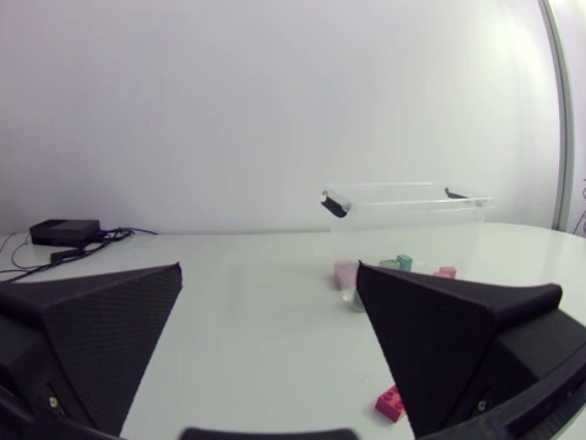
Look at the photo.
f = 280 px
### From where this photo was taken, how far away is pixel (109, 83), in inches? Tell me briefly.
The distance between the lens and pixel (109, 83) is 24.8 inches.

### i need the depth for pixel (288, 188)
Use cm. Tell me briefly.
Pixel (288, 188) appears at a camera distance of 78.5 centimetres.

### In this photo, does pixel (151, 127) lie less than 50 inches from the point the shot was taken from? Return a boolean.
True

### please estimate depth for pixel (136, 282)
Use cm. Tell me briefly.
From the lens, pixel (136, 282) is about 6.8 centimetres away.

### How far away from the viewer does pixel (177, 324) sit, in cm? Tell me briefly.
The depth of pixel (177, 324) is 37.0 centimetres.

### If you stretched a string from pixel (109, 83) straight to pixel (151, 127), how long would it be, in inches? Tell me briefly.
The distance of pixel (109, 83) from pixel (151, 127) is about 8.6 inches.

